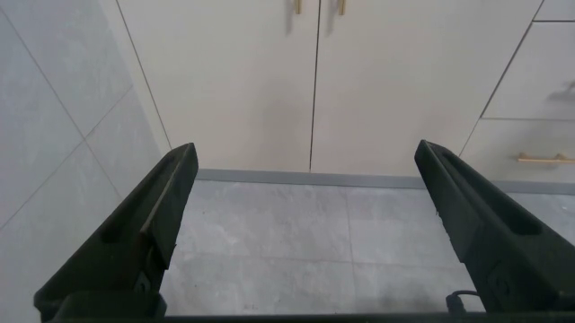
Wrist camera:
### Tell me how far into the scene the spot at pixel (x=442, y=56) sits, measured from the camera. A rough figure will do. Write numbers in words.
Sixty-four centimetres.

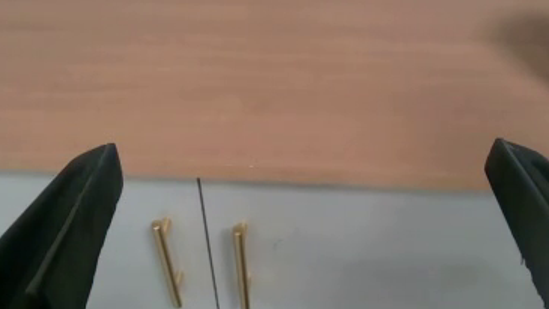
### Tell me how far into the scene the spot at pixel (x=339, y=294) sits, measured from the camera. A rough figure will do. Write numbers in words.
Sixty centimetres.

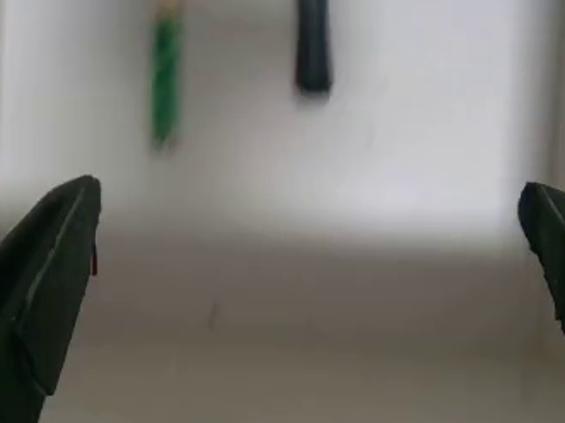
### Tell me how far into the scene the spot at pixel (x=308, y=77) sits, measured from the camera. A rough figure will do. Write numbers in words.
Thirty-five centimetres.

